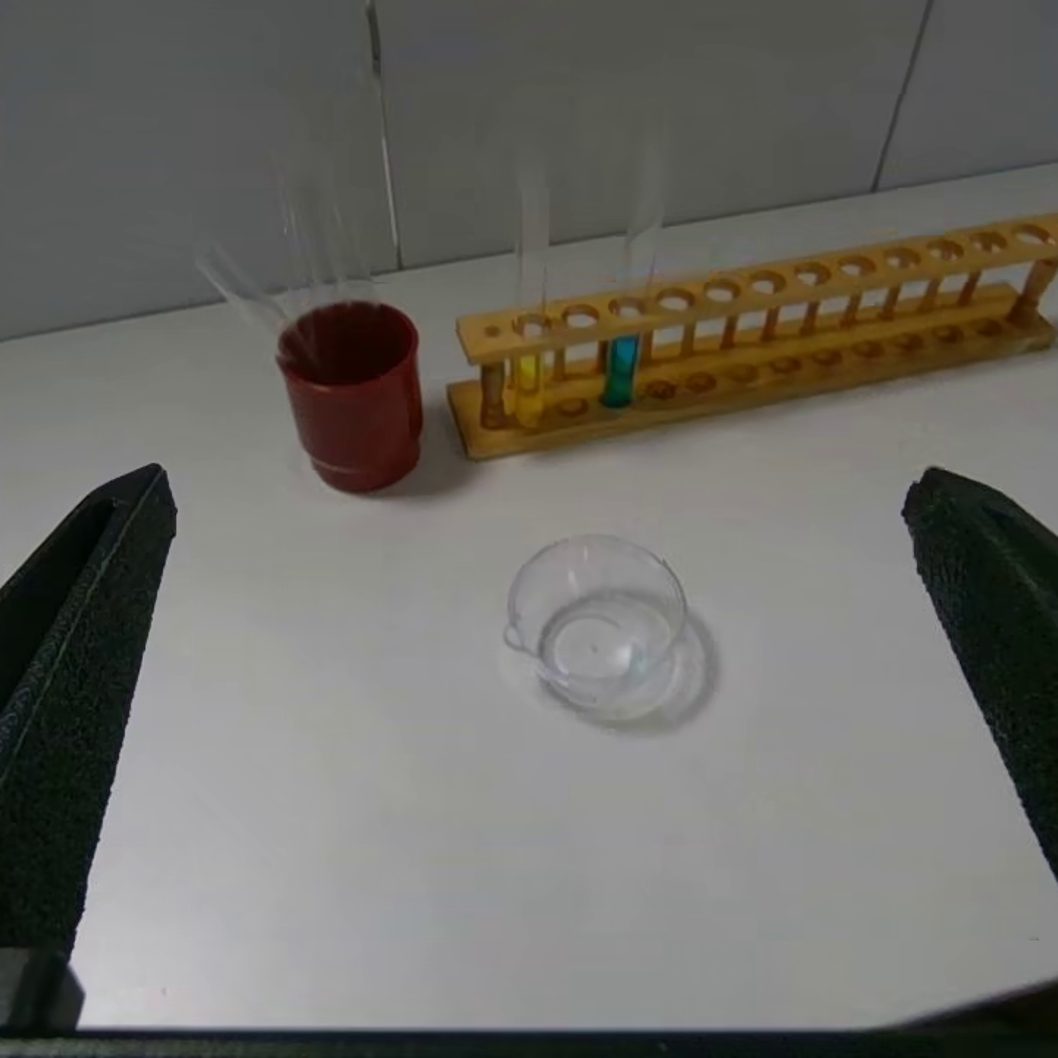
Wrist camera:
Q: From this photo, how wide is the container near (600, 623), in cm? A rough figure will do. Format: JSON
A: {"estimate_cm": 9}
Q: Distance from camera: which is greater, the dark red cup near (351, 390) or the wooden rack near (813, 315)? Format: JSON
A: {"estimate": "wooden rack"}
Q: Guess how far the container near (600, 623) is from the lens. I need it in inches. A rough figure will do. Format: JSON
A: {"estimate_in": 20}
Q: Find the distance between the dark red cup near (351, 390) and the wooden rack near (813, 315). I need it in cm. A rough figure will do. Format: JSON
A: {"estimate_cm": 30}
